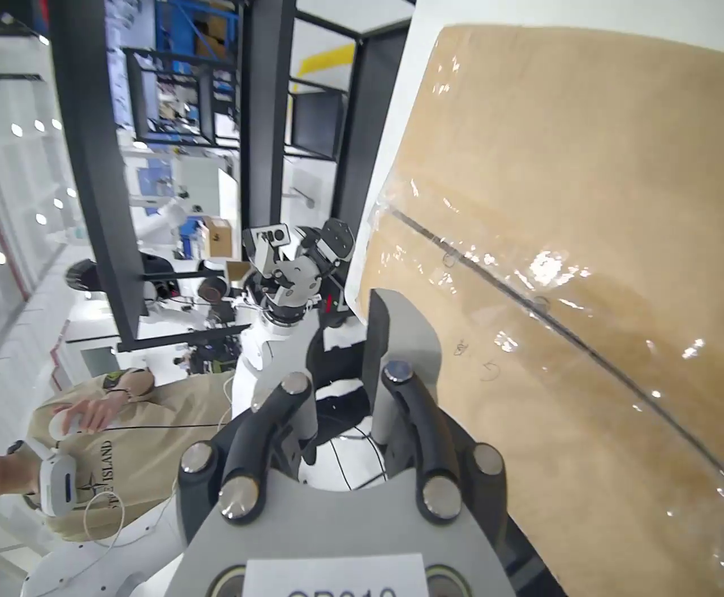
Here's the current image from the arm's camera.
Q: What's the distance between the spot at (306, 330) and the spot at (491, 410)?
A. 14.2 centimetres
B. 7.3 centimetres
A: A.
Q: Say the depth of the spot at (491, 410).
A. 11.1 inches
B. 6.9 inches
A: B.
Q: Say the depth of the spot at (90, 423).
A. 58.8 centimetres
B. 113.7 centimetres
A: A.
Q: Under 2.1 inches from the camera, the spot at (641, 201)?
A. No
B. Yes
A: A.
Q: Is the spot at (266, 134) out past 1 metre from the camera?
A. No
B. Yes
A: A.
